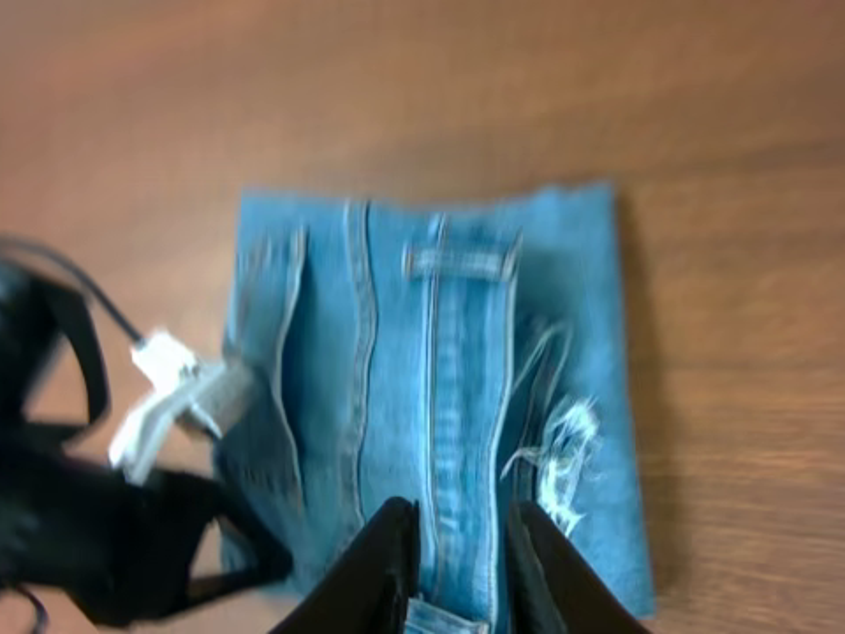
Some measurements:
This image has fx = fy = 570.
Counting only the direction the gripper points, the jeans at (425, 317) is ahead of the jaw tips by 200 mm.
Relative to my fingers, the jeans at (425, 317) is on my left.
